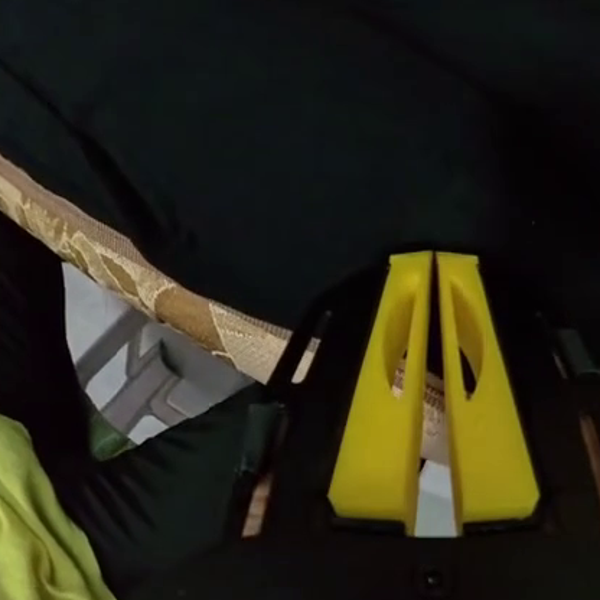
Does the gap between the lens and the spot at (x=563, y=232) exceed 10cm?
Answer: yes
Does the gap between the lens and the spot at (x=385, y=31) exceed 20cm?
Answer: no
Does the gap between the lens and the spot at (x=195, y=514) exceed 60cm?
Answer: no
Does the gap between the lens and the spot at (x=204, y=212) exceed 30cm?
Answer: no
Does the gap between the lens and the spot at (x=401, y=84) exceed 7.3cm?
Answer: yes
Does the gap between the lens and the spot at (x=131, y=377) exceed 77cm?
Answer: yes
